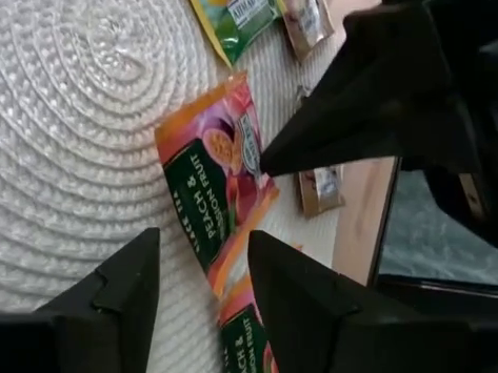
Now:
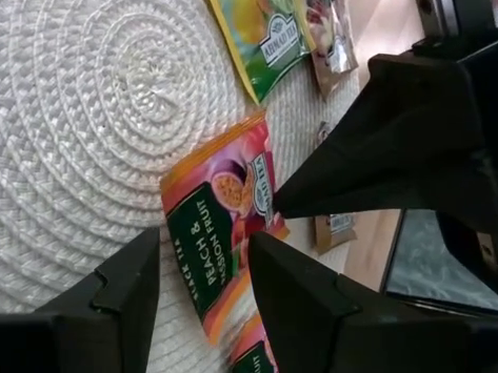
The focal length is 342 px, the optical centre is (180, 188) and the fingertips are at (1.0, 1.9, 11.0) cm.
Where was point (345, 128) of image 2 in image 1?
[326, 85]
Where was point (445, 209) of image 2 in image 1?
[424, 153]
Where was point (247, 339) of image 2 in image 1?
[237, 302]
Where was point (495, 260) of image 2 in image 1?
[480, 207]
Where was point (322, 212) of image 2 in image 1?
[308, 167]
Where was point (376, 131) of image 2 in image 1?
[352, 81]
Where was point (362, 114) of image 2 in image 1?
[340, 69]
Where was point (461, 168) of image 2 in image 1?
[436, 112]
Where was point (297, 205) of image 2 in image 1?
[283, 163]
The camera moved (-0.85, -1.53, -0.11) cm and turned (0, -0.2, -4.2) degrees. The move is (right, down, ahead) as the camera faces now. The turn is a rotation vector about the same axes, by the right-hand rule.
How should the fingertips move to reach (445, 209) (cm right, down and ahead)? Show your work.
Same point in image 1: (424, 153)
Lens distortion: small
Without the rotation = (424, 153) rotated by (0, 0.2, 4.2) degrees = (428, 171)
Disparity in y = 171 - 209 = -38 px
Pixels from centre = 171 - 188 = -17 px
Depth = (focal length × move down - pixels from centre × move ahead) / disparity = (342 × (-1.53) - (-17) × (-0.11)) / (-38) = (-523.26 - 1.87) / (-38) = -525.13 / (-38) = 13.8 cm
Right of the camera ≈ 10.9 cm
Down from the camera ≈ 0.9 cm
Offset = (right, down, depth) - fingertips = (10.9, 0.9, 13.8) - (1.0, 1.9, 11.0) = (9.9, -1.0, 2.8) cm
Between the fingers? no
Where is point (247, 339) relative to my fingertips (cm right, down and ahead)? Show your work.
Same point in image 1: (237, 302)
Lens distortion: small
Without the rotation = (237, 302) rotated by (0, 0.2, 4.2) degrees = (230, 306)
Disparity in y = 306 - 339 = -33 px
Pixels from centre = 306 - 188 = 118 px
Depth = (focal length × move down - pixels from centre × move ahead) / disparity = (342 × (-1.53) - 118 × (-0.11)) / (-33) = (-523.26 - (-12.98)) / (-33) = -510.28 / (-33) = 15.5 cm
Right of the camera = (x - centre x) × depth / focal length = (247 - 180) × 15.5 / 342 = 3.0 cm
Down from the camera = (y - centre y) × depth / focal length = (339 - 188) × 15.5 / 342 = 6.8 cm
Offset = (right, down, depth) - fingertips = (3.0, 6.8, 15.5) - (1.0, 1.9, 11.0) = (2.0, 4.9, 4.5) cm
Between the fingers? no
